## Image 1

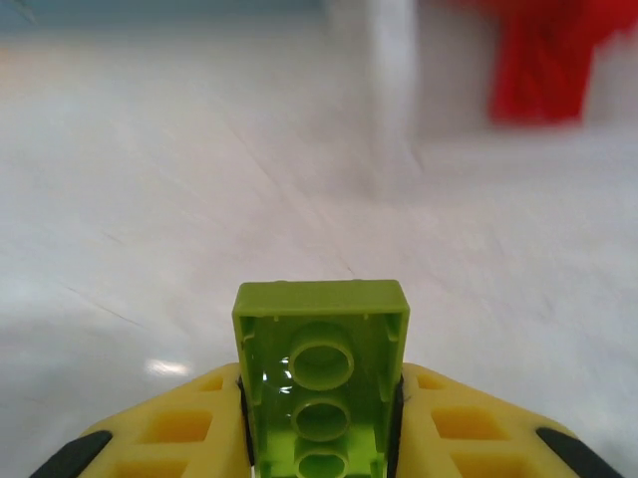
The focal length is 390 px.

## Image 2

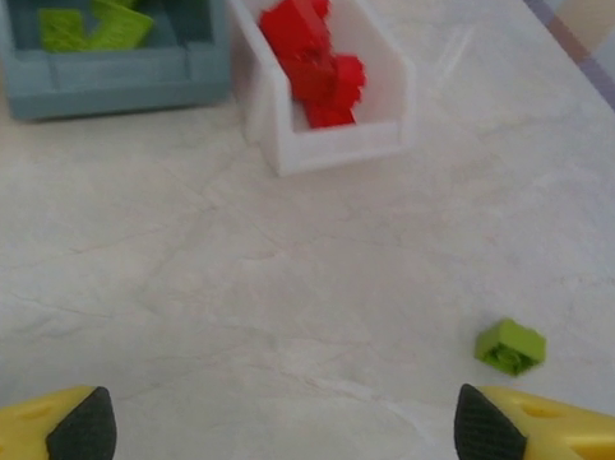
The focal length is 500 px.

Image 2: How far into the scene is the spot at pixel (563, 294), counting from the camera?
~402 mm

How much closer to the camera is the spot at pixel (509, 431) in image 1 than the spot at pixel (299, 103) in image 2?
374 mm

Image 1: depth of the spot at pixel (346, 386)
~78 mm

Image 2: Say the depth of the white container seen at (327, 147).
~367 mm

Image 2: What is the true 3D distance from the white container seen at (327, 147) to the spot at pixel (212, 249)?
~111 mm

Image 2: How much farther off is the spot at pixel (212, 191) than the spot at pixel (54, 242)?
~56 mm

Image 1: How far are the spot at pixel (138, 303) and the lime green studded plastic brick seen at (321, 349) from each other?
~175 mm

